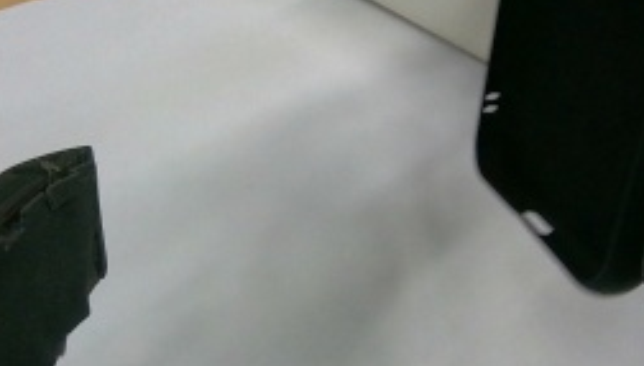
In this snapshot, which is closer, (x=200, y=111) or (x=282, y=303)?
(x=282, y=303)

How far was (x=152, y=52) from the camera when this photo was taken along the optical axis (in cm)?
32.8

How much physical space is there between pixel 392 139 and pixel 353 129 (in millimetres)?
21

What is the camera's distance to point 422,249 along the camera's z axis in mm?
243

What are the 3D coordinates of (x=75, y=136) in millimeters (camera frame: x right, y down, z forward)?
(-123, -23, 274)

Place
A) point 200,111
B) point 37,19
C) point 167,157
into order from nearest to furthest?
1. point 167,157
2. point 200,111
3. point 37,19

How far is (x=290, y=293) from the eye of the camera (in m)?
0.223

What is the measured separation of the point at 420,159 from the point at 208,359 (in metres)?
0.142

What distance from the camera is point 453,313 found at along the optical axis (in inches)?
8.78

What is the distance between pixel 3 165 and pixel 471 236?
0.716 ft

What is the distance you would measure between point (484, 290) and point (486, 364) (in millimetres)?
32

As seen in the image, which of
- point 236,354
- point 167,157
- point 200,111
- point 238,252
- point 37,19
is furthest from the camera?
point 37,19

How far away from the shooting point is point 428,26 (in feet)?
1.175

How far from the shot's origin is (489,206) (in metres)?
0.264

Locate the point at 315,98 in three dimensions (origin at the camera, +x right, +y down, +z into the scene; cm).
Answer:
(-0.4, -4.8, 30.9)

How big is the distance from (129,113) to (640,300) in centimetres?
25.5

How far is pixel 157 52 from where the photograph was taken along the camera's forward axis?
1.077ft

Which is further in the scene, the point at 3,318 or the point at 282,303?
the point at 282,303

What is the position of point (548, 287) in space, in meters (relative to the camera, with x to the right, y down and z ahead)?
(0.095, 0.044, 0.235)

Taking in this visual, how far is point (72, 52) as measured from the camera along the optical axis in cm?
32.2

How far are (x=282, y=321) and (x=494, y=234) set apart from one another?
0.105 meters

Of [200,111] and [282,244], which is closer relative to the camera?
[282,244]

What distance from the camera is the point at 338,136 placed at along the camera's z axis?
0.289 meters
